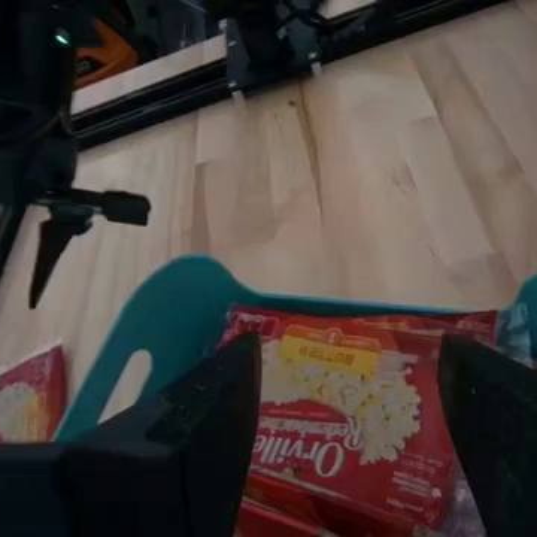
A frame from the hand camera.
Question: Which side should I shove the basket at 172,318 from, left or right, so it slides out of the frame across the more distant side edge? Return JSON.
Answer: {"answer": "left"}

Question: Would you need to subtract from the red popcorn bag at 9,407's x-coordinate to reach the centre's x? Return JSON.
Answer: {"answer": "no"}

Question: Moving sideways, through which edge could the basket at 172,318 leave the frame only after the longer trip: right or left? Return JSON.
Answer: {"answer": "right"}

